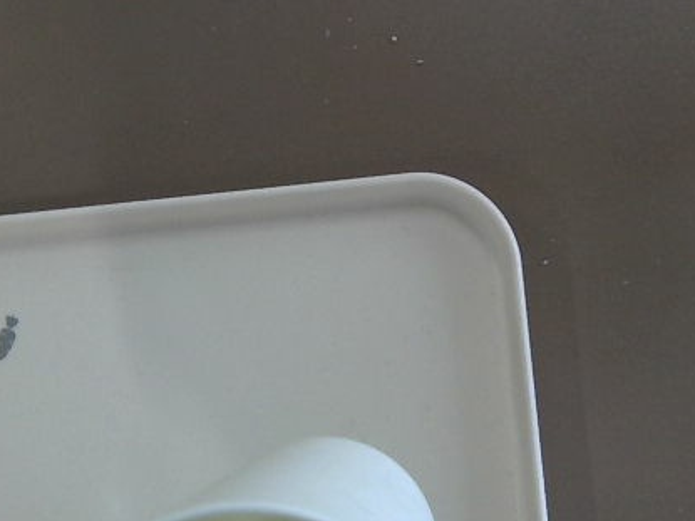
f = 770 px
Prompt: What is the distance between the camera and pixel (506, 304) (millimeters)? Tell me briefly.
Response: The range from the camera to pixel (506, 304) is 268 mm.

Prompt: how far away is pixel (131, 255) from the camera in this shot
(Unit: millimeters) Tell me briefly.
Response: In this image, the depth of pixel (131, 255) is roughly 296 mm.

Prompt: How far away from the viewer does the tray @ (265, 310) sit (millimeters)? Tell me briefly.
Response: From the viewpoint of this photo, the tray @ (265, 310) is 286 mm away.

Prompt: Estimate depth: pixel (652, 476). (Unit: millimeters) Tell me briefly.
Response: Relative to the camera, pixel (652, 476) sits at a depth of 260 mm.

Prompt: Depth estimate for pixel (255, 49), please. (Unit: millimeters) Tell me briefly.
Response: The depth of pixel (255, 49) is 291 mm.

Prompt: What's the depth to pixel (528, 206) (millimeters)? Tell me briefly.
Response: Measured from the camera, pixel (528, 206) is 270 mm away.

Prompt: I need to know: is pixel (347, 288) over 400 mm from the camera? Yes or no?
Response: No.

